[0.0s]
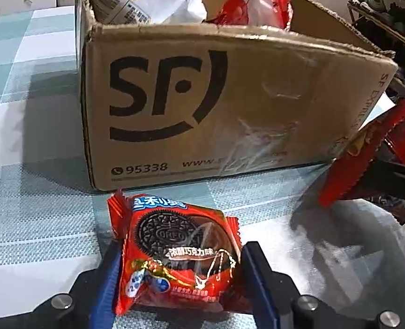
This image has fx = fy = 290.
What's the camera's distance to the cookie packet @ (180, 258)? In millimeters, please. 109 mm
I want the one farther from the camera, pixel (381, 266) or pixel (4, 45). Pixel (4, 45)
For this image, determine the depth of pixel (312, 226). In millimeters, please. 249 mm
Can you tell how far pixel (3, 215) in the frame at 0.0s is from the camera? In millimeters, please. 194 mm
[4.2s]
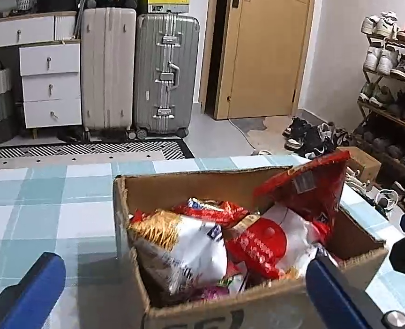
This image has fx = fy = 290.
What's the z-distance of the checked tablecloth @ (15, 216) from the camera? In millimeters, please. 439 mm
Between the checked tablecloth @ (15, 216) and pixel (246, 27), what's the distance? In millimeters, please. 2870 mm
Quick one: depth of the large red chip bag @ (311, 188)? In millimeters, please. 304 mm
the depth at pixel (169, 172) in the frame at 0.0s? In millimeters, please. 235 mm
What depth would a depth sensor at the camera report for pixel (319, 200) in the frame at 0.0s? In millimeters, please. 247 mm
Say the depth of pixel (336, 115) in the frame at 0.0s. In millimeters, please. 243 mm
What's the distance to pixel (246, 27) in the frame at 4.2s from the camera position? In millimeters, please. 2743 mm
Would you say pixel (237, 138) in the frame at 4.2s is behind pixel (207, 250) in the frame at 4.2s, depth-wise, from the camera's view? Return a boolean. True
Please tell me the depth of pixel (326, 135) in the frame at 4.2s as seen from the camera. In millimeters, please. 2505 mm
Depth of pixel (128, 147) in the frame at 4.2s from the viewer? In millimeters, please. 2208 mm
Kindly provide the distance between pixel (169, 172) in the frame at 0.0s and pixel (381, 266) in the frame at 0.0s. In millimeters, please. 223 mm
